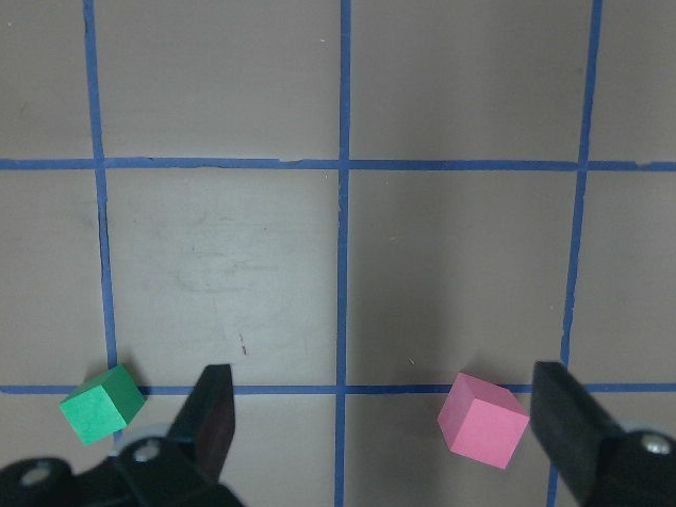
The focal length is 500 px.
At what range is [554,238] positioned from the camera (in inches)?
19.87

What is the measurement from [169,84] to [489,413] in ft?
1.43

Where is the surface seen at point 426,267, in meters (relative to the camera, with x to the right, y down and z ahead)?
(0.091, 0.015, 0.509)

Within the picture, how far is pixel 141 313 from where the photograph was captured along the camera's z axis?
0.51 m

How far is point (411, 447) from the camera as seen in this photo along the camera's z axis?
0.54 meters

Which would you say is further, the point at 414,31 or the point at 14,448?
the point at 14,448

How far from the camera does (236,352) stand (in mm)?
522

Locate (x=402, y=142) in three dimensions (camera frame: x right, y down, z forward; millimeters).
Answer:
(64, -109, 487)

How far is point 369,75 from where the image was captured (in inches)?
18.73

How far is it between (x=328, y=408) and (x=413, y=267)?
0.18 m

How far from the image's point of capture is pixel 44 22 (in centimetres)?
46.4

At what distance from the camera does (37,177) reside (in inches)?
19.24

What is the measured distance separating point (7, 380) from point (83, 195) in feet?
0.70

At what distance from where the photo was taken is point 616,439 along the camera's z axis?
0.345ft

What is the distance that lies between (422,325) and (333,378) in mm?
109

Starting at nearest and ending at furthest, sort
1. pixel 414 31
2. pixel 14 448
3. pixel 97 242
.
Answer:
pixel 414 31 → pixel 97 242 → pixel 14 448

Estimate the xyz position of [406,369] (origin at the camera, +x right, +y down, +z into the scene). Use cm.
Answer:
(7.2, 12.2, 52.7)

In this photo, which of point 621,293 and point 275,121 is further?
point 621,293

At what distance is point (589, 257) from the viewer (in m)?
0.51

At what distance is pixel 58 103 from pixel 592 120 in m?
0.52

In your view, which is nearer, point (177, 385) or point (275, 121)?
point (275, 121)

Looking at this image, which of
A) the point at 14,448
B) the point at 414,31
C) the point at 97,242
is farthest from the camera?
the point at 14,448

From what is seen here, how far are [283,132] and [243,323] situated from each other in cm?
19.8
